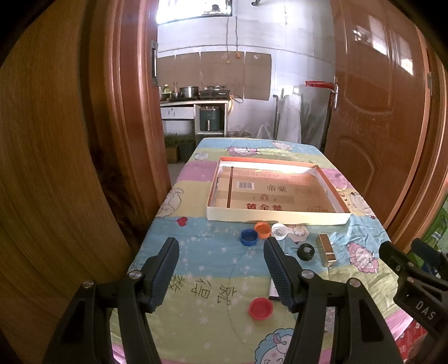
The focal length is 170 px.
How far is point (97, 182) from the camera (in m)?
0.179
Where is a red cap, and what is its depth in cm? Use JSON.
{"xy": [260, 307], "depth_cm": 18.5}
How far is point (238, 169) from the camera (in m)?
0.484
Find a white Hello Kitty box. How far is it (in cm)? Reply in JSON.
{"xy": [252, 190], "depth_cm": 39.2}
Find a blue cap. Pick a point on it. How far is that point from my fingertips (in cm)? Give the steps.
Where the fingertips would meet: at (221, 240), depth ~ 13.1 cm
Blue cap: at (248, 237), depth ~ 28.4 cm
Forward = object depth - fingertip depth = 28.4 - 13.1 = 15.3 cm
Right of the fingertips ~ 4.4 cm
Down from the fingertips ~ 3.5 cm
Total distance = sqrt(forward**2 + right**2 + down**2) = sqrt(15.3**2 + 4.4**2 + 3.5**2) = 16.3 cm
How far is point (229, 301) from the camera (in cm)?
19.6
